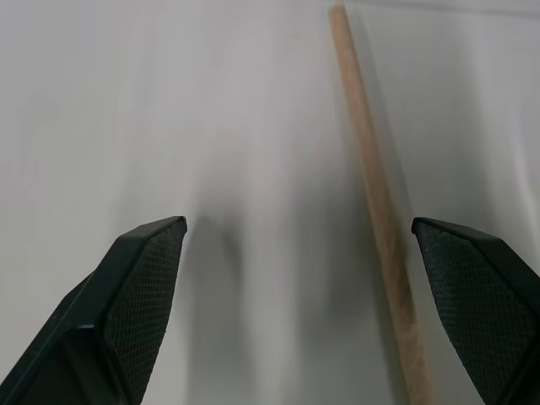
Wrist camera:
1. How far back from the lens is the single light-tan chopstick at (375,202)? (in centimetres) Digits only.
11.0
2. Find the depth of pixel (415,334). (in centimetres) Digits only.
9.3
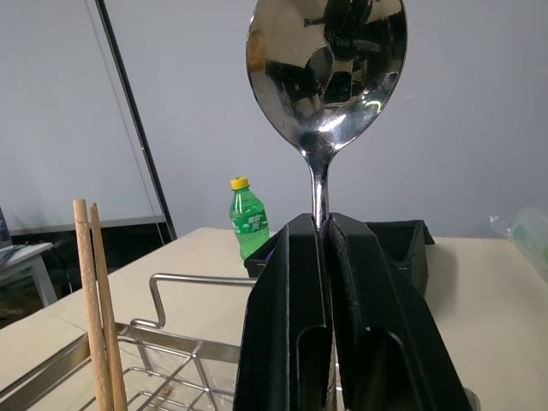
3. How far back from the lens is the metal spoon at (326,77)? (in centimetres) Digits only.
10.5
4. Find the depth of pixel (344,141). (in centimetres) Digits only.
11.1
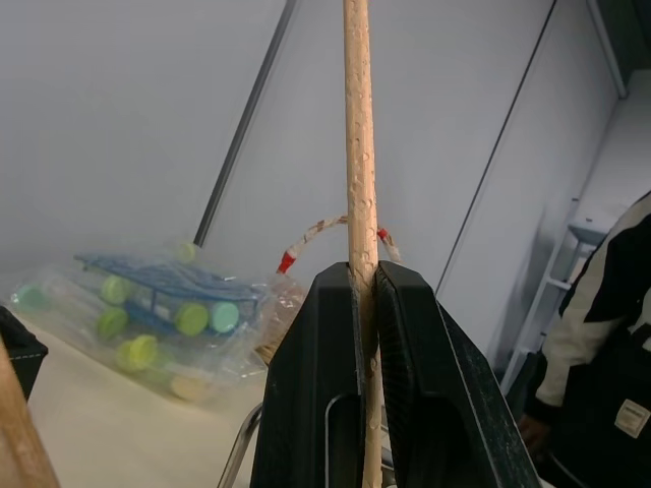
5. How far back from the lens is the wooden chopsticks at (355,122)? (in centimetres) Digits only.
10.0
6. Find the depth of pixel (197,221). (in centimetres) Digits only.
88.1
